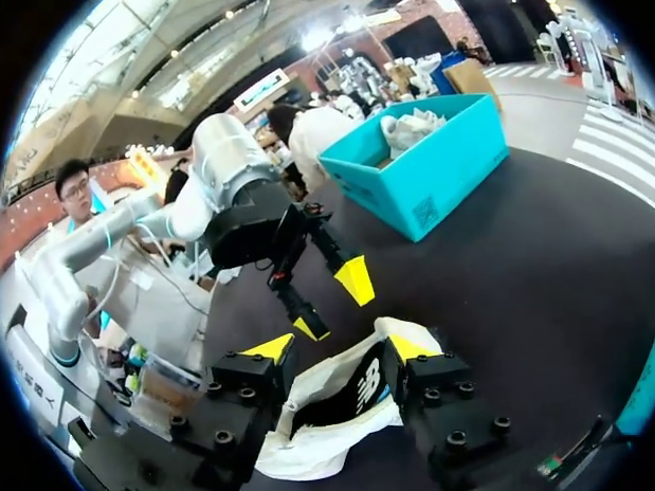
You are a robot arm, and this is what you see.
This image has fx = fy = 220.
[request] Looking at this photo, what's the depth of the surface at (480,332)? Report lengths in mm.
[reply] 191 millimetres
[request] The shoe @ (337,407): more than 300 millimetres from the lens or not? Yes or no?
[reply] no
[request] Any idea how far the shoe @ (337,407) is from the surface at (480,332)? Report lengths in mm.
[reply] 174 millimetres
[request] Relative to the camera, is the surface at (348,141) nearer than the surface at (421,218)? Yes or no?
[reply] no
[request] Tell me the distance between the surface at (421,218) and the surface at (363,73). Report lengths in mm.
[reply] 4318 millimetres
